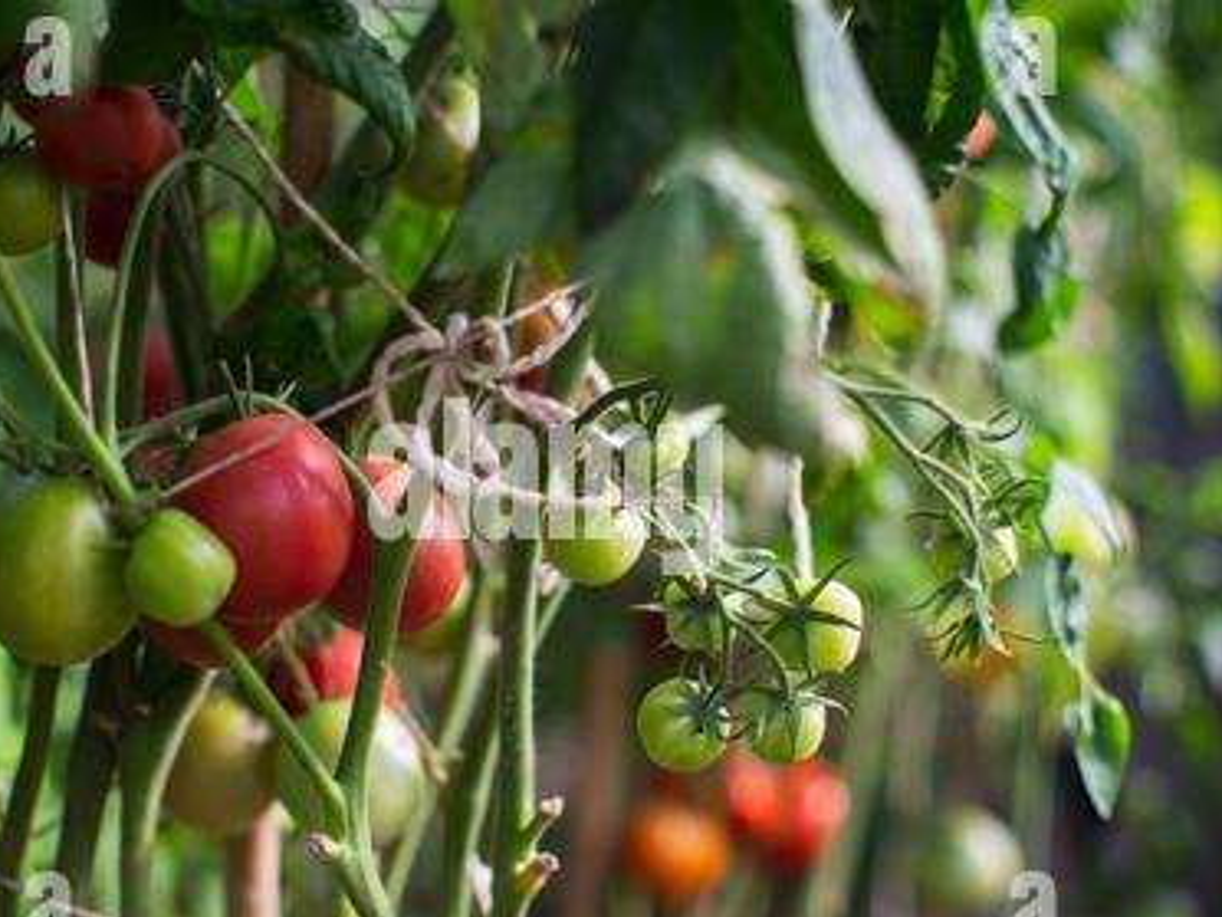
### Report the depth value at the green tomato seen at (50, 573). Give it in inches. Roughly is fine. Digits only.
32

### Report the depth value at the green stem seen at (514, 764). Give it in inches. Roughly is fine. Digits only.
38

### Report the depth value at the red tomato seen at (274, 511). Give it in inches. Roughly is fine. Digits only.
33

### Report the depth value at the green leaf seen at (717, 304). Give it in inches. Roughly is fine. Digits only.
26

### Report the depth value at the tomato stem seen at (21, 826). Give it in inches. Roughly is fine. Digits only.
39

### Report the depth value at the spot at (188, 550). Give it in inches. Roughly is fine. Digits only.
32

